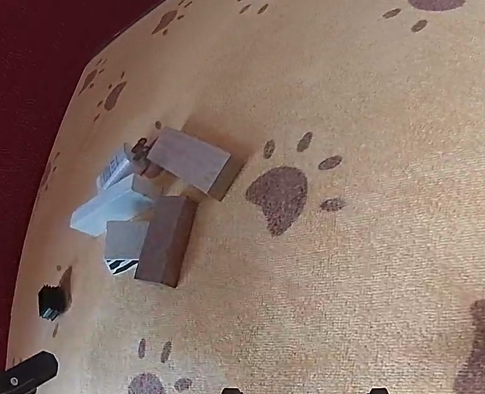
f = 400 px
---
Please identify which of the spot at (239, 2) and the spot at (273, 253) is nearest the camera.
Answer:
the spot at (273, 253)
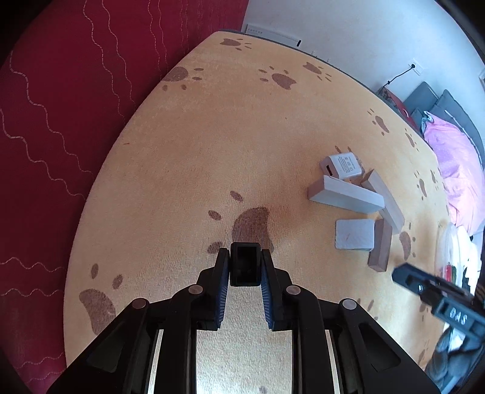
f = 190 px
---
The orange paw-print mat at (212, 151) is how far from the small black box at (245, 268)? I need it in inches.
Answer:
approx. 4.5 inches
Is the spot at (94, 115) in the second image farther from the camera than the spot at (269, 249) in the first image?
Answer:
no
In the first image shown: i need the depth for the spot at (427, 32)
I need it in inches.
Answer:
approx. 8.6 inches
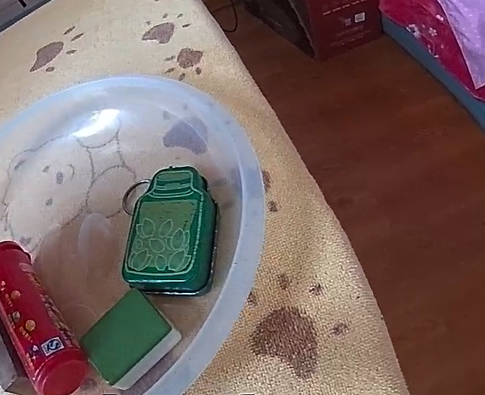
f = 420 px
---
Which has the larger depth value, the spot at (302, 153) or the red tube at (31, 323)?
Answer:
the spot at (302, 153)
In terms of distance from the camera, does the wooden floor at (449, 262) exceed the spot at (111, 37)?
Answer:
yes
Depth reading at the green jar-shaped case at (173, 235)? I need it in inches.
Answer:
approx. 7.6 inches
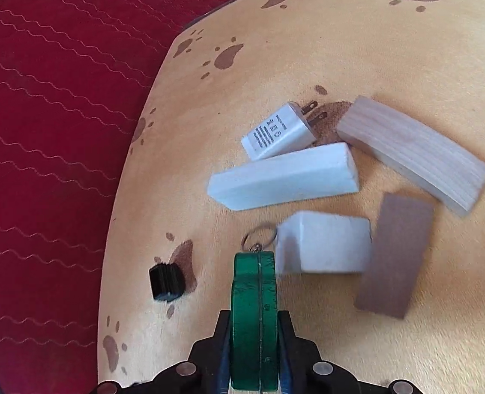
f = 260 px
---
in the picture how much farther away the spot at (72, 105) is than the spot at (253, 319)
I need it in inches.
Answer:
approx. 8.0 inches
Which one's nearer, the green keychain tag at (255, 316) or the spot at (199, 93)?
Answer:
the green keychain tag at (255, 316)
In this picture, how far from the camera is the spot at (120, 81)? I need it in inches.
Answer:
approx. 14.3 inches
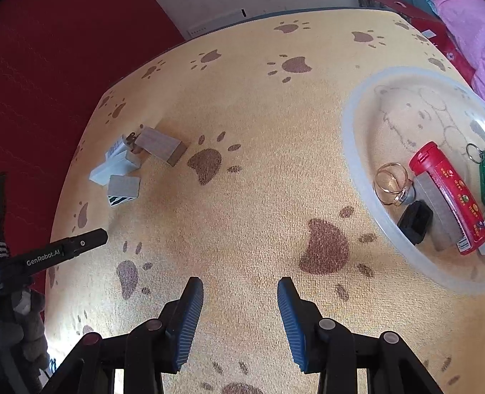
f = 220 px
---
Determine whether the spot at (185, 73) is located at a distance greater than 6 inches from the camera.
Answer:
yes
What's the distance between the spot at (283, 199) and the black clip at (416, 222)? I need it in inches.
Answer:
approx. 4.4 inches
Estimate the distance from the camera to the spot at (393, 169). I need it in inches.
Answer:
approx. 6.4 inches
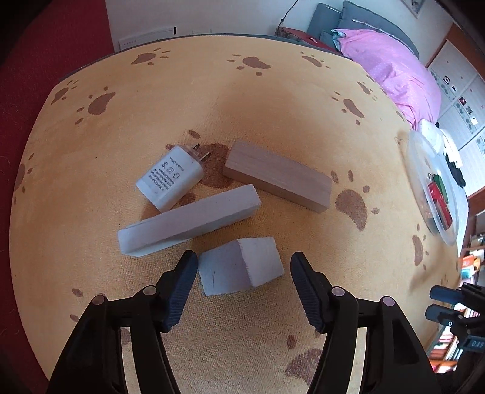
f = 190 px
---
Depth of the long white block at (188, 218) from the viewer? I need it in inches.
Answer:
approx. 4.1 inches
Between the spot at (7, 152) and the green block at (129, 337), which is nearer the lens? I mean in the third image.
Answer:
the green block at (129, 337)
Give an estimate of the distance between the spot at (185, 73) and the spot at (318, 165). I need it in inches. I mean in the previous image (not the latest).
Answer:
approx. 11.5 inches
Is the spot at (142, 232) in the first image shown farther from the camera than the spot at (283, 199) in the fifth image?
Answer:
yes
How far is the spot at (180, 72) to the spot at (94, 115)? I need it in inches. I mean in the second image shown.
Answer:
approx. 5.8 inches
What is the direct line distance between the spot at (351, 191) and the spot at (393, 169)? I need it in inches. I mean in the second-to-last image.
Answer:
approx. 1.9 inches
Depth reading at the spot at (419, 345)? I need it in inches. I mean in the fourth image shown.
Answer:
approx. 3.7 inches
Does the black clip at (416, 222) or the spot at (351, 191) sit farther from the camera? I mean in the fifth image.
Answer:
the spot at (351, 191)
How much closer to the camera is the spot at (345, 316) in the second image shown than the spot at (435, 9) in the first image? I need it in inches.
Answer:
6.7 inches
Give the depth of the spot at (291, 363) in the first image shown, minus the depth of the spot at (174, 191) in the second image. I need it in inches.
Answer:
1.1 inches
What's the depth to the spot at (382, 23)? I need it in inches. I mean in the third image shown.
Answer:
approx. 51.0 inches
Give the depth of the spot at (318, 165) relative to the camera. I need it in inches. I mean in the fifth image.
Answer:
approx. 7.4 inches
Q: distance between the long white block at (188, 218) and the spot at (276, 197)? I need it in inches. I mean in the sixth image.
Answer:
approx. 3.0 inches
